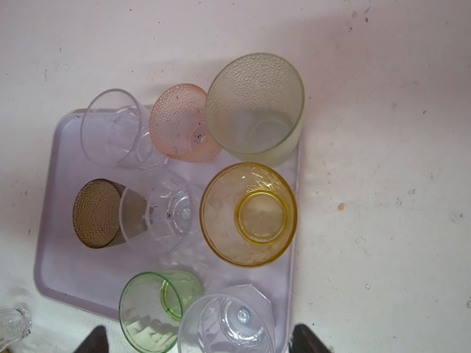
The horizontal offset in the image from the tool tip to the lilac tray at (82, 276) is 162 millimeters to the left.
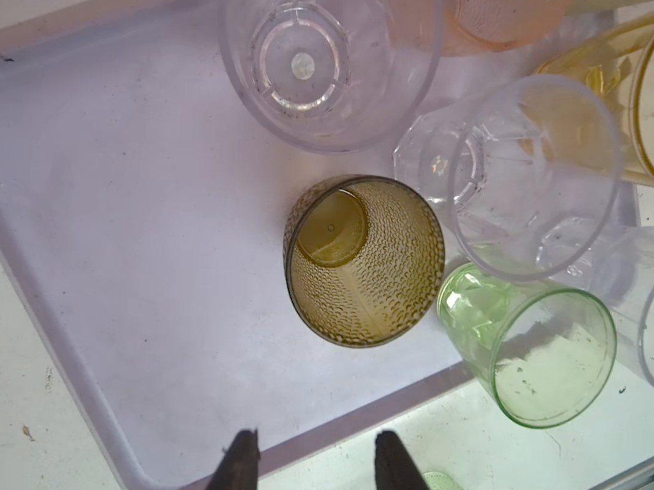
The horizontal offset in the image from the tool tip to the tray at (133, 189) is 99 millimeters to the left.
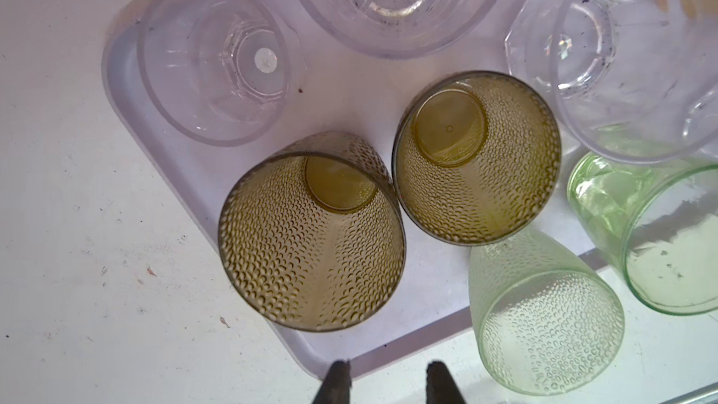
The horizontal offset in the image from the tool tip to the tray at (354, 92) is 17 millimeters to the left.
